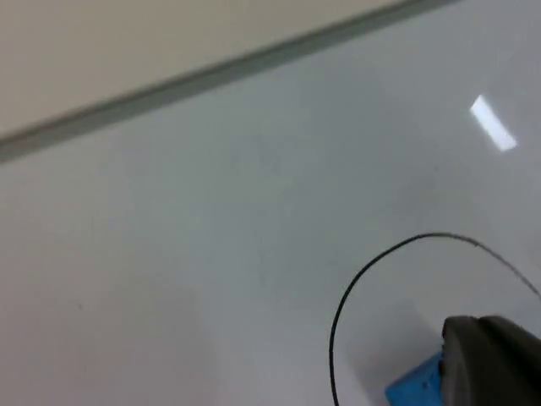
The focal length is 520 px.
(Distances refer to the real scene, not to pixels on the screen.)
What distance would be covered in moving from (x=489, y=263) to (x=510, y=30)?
0.188 m

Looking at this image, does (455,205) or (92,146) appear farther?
(455,205)

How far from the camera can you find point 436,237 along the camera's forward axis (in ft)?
1.009

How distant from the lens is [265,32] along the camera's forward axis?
1.145 feet

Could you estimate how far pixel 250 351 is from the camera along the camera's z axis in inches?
10.41

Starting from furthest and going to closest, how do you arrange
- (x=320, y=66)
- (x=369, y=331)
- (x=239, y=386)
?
1. (x=320, y=66)
2. (x=369, y=331)
3. (x=239, y=386)

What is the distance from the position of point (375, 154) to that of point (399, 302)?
0.306 ft

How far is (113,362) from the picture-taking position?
0.253 meters

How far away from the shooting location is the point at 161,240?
28.0 cm

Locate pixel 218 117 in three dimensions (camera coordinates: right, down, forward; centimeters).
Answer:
(-3.4, -5.8, 31.5)

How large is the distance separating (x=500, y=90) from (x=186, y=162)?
222 mm

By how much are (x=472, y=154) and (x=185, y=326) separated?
0.210 meters

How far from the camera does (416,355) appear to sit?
27.7 centimetres

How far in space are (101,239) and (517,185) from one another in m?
0.254

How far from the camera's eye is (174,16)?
0.343 meters

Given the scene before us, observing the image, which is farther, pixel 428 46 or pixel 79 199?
pixel 428 46

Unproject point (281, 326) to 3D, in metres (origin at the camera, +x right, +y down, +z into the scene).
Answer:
(0.004, 0.060, 0.272)

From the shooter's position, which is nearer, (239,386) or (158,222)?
(239,386)

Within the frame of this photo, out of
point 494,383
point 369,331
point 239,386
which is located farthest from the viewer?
point 369,331

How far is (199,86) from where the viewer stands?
32.1cm

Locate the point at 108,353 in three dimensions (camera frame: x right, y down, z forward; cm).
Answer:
(-8.0, 6.8, 25.4)

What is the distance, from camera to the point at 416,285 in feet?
0.961

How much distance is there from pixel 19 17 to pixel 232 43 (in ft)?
0.430
